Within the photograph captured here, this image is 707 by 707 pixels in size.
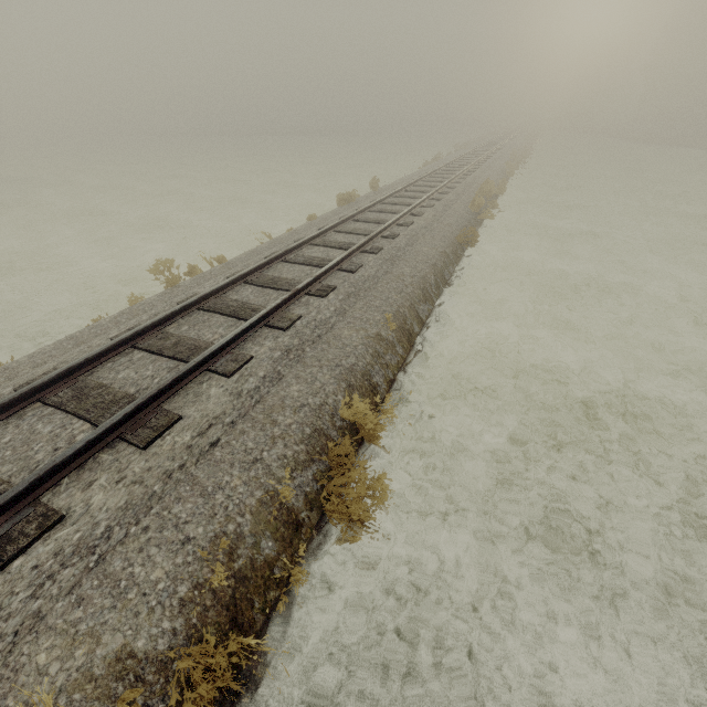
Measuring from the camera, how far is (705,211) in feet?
57.9

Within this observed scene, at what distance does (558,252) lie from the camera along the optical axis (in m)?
13.0

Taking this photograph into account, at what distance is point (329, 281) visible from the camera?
7.80 m

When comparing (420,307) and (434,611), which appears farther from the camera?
(420,307)

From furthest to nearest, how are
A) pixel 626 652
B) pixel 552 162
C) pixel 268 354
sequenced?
pixel 552 162, pixel 268 354, pixel 626 652

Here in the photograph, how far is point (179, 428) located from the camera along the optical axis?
4.23 metres

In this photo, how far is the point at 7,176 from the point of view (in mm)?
27641

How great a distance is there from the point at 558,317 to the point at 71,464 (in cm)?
993

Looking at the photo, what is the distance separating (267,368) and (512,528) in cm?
385

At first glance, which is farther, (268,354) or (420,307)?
(420,307)

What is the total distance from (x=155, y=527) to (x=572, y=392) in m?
6.75

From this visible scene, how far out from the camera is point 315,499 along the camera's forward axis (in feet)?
13.4

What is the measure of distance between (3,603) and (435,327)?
7399 millimetres

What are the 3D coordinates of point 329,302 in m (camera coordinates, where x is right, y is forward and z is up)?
(-0.47, 6.98, 1.01)

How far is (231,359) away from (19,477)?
2600 mm

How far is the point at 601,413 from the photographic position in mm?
6012

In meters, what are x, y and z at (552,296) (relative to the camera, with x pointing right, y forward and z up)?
(5.62, 9.97, 1.60)

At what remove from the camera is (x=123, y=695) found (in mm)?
2471

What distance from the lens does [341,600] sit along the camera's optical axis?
11.9ft

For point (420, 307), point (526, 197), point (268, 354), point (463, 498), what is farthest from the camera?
point (526, 197)

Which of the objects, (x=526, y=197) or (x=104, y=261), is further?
(x=526, y=197)
